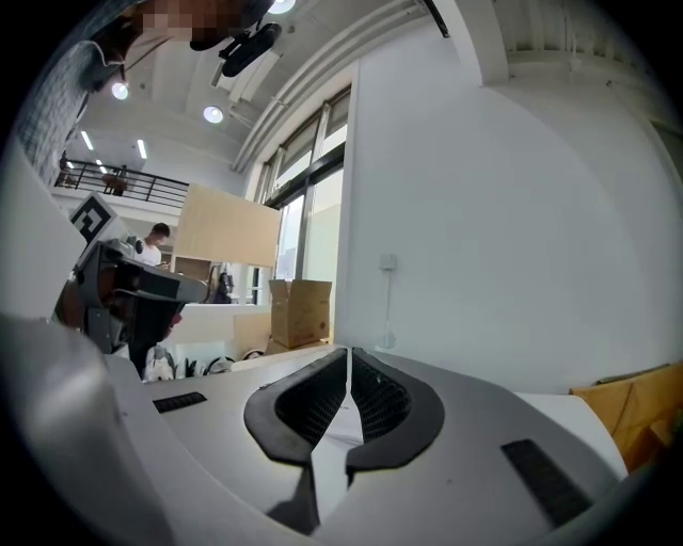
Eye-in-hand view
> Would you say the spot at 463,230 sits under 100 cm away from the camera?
yes
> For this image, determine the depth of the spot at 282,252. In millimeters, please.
roughly 2316 mm
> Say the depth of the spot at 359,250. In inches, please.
roughly 38.6 in
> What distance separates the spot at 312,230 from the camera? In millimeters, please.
roughly 1914 mm
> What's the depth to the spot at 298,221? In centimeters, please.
roughly 214.1 cm
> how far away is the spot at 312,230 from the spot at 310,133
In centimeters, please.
roughly 235.2 cm
